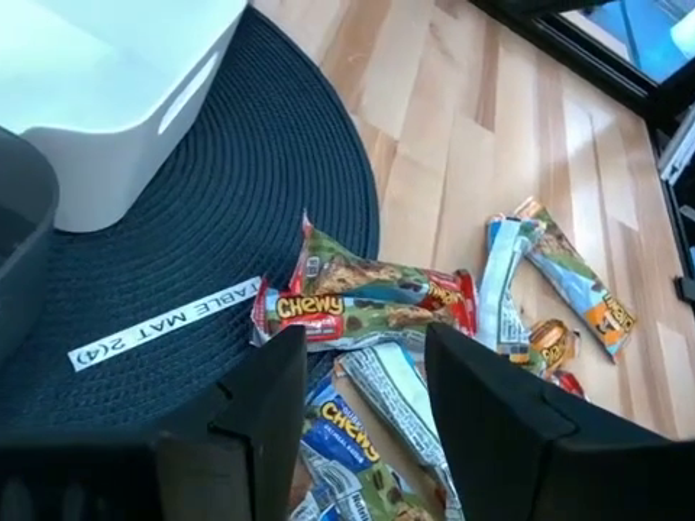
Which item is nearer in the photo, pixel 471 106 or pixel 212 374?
pixel 212 374

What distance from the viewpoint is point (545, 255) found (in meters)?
0.35

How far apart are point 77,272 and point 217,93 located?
0.15m

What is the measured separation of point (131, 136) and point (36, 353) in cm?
9.8

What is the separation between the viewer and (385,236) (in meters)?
0.31

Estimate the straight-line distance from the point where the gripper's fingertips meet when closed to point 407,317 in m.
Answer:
0.14

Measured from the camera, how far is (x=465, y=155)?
39.8cm

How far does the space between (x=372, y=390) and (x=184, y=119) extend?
0.555ft

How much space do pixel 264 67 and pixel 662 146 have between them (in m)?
0.52

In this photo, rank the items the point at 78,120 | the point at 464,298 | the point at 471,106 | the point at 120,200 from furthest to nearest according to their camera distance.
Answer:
the point at 471,106 → the point at 464,298 → the point at 78,120 → the point at 120,200

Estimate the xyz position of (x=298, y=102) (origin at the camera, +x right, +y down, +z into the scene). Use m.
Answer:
(-0.035, -0.113, 0.333)

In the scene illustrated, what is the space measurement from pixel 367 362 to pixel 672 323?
0.32 metres

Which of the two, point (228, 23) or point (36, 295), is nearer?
point (36, 295)

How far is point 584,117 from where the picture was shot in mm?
539

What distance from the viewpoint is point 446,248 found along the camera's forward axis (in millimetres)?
332

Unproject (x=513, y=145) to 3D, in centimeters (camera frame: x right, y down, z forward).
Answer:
(15.2, -10.6, 44.0)

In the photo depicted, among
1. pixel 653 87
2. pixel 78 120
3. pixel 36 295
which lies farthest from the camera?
pixel 653 87

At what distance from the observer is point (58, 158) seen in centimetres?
16.1

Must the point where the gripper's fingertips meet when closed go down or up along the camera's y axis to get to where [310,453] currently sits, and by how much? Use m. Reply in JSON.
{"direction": "down", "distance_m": 0.064}

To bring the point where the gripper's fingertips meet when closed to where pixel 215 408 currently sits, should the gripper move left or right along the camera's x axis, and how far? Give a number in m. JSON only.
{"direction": "left", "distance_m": 0.024}

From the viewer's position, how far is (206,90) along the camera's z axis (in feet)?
0.83

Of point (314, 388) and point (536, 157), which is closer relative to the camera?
point (314, 388)

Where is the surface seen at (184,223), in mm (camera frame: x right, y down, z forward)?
(-86, -20, 245)

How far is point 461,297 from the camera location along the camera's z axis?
28.3 cm

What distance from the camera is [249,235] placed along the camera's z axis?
0.26 meters

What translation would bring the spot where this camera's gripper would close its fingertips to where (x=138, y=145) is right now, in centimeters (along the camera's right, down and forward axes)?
(-8.7, -6.5, 6.9)

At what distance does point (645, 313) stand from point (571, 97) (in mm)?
272
